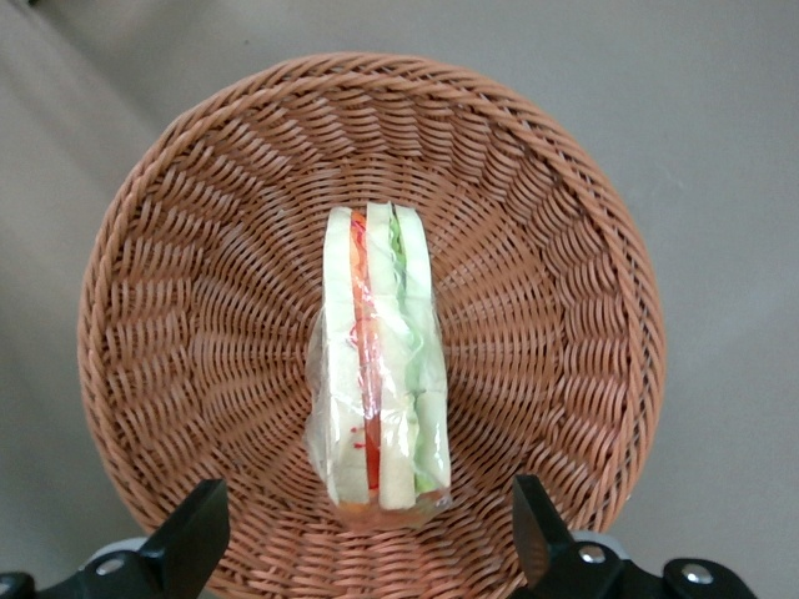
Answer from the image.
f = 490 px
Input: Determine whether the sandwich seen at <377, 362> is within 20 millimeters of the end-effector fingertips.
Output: no
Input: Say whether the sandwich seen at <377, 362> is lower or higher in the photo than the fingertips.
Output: higher
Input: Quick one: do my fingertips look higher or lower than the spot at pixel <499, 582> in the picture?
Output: higher
